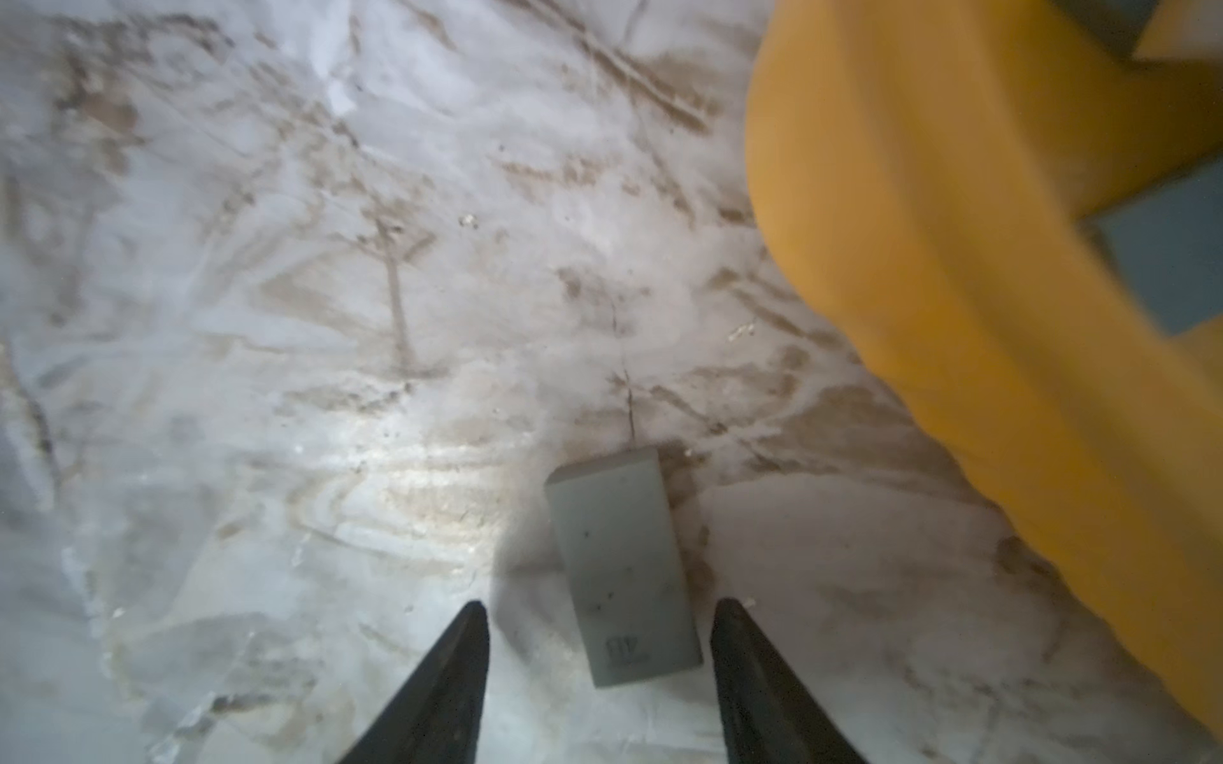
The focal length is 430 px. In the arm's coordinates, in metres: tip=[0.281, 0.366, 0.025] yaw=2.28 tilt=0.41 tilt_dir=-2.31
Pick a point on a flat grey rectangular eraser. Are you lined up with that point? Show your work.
Flat grey rectangular eraser: pixel (618, 559)
Spot straight below the gripper: (605, 625)
Gap right in the picture ≈ 0.002 m
Gap up in the picture ≈ 0.016 m
Picture right, in the arm's axes = (cos(yaw), sin(yaw)) = (cos(2.28), sin(2.28)) = (-0.651, 0.759)
Picture up, in the arm's axes = (-sin(yaw), cos(yaw)) = (-0.759, -0.651)
Move = gap right × picture right + gap up × picture up = 0.002 × (-0.651, 0.759) + 0.016 × (-0.759, -0.651) = (-0.013, -0.009) m
Goal = tip + move = (0.281, 0.366) + (-0.013, -0.009) = (0.268, 0.357) m
Distance to move = √((-0.013)² + (-0.009)²) = 0.016 m
Lined up (within 0.02 m)? 0.016 < 0.02, so yes
